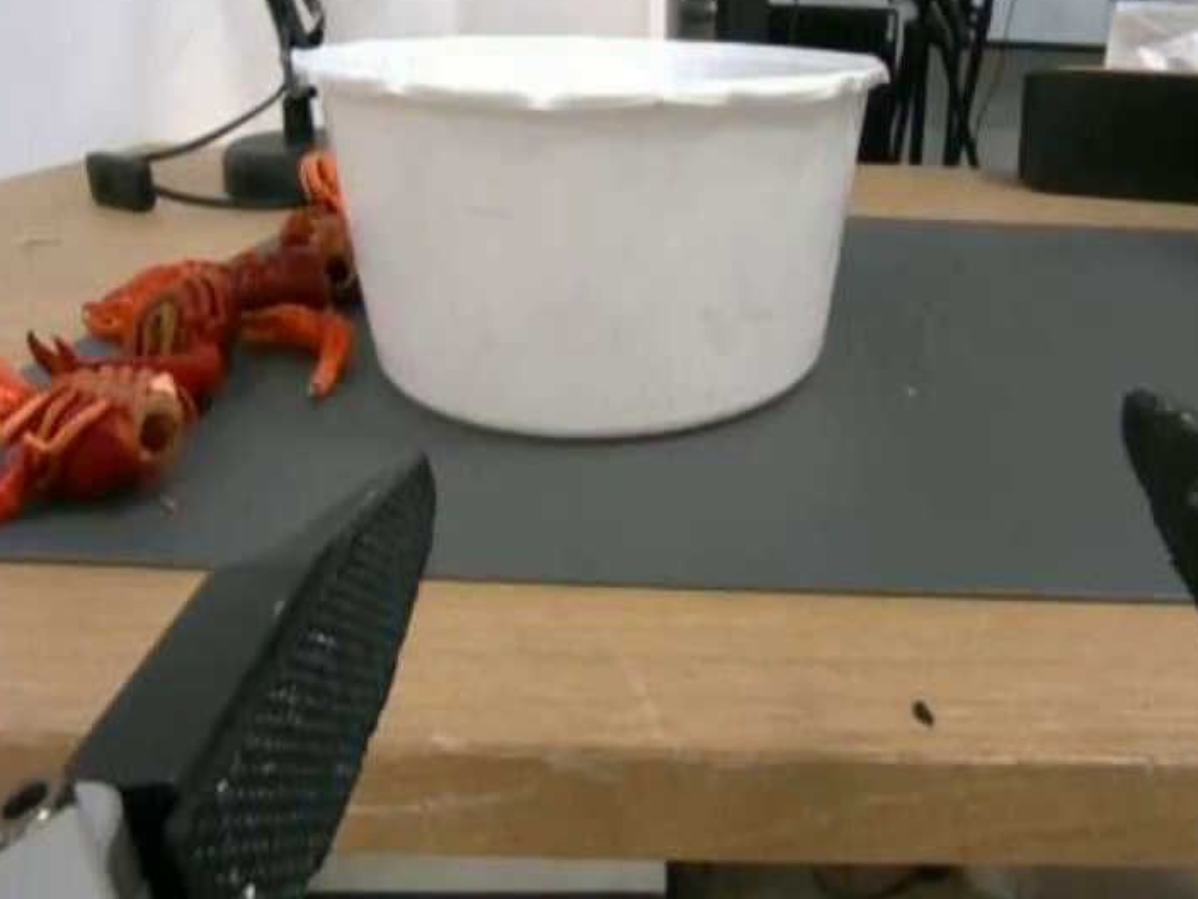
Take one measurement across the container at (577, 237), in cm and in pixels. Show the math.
Actual size: about 17.1 cm
Endpoints: (353, 237), (841, 237)
Size in the image = 841 - 353 = 488 px
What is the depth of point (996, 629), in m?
0.202
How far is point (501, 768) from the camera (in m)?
0.168
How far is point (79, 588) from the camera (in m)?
0.209
